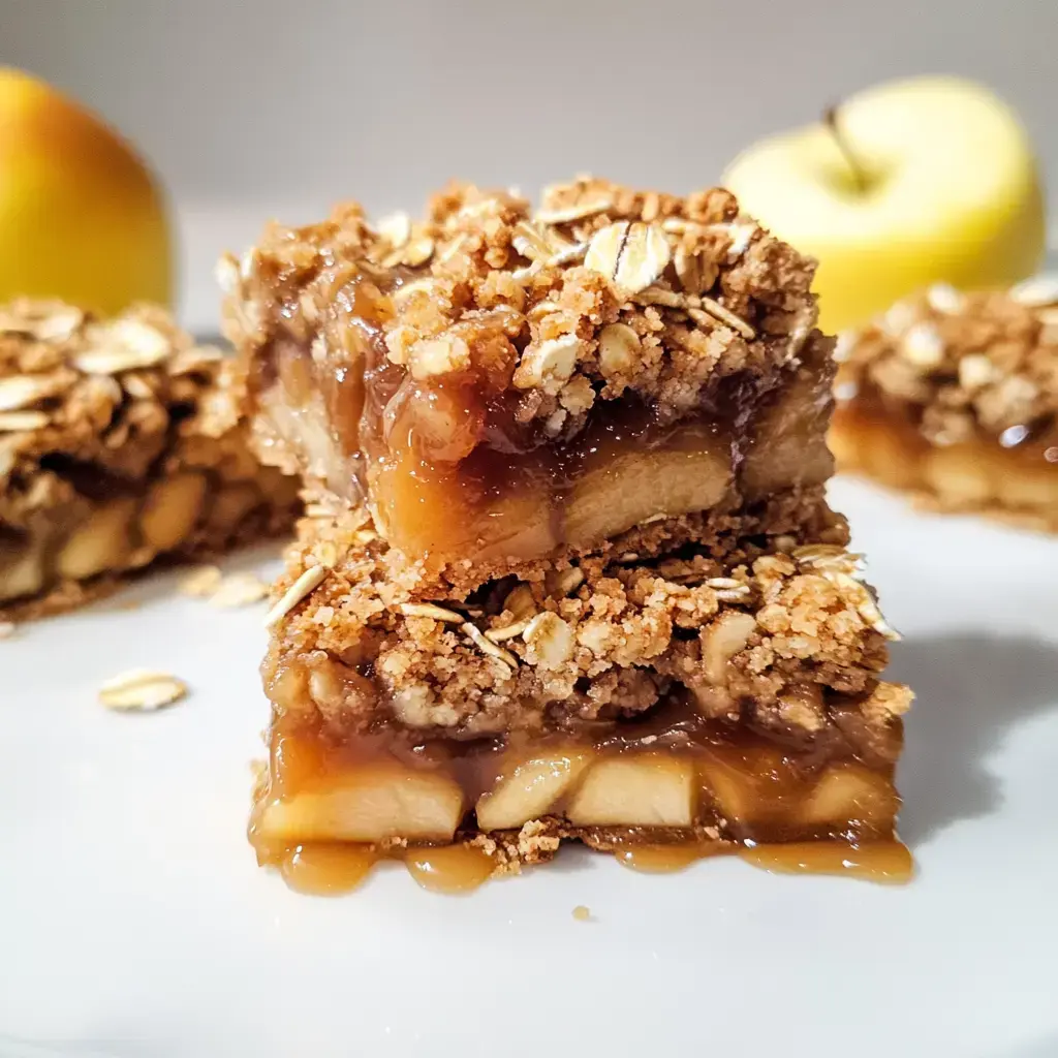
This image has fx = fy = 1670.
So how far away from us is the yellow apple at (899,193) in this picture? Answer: That's 36.0 centimeters.
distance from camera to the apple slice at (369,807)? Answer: Looks like 19.9 centimeters.
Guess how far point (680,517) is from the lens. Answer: That's 20.3 centimeters.
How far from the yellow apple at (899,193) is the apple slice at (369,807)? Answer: The distance is about 21.6 centimeters.
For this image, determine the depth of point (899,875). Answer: Depth: 19.6 centimeters.
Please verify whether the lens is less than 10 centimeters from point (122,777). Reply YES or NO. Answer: NO
